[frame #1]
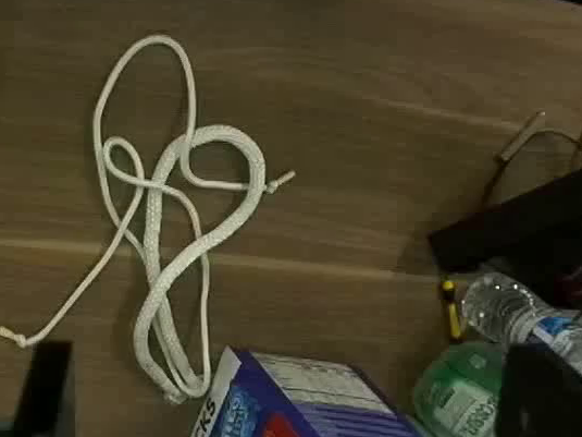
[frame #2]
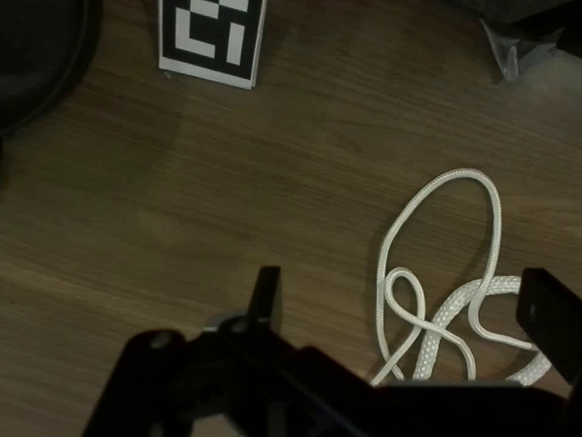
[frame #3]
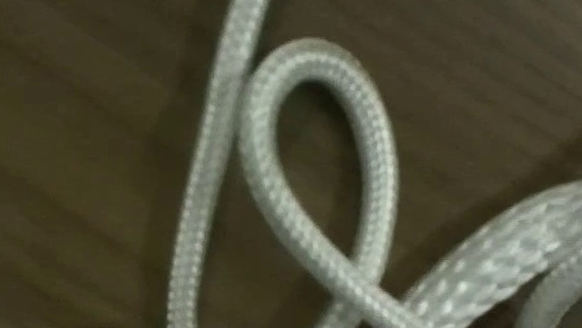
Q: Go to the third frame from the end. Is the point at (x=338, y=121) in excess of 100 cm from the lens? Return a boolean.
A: False
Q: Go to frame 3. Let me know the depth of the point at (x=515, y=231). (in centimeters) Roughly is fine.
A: 15 cm or so.
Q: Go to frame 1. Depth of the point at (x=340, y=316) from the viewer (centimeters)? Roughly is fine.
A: Roughly 84 cm from the viewpoint.
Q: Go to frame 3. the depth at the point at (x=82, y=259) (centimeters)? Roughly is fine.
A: Roughly 15 cm.
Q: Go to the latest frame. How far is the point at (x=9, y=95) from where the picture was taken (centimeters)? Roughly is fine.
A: About 14 cm from the camera.
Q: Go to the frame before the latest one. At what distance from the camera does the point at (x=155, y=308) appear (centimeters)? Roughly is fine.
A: About 36 cm.
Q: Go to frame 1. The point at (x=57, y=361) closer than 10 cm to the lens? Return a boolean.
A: False
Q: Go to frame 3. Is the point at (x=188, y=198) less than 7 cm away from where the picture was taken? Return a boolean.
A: False
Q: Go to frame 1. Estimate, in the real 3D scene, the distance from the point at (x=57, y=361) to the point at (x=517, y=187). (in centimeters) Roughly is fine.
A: Approximately 78 cm.
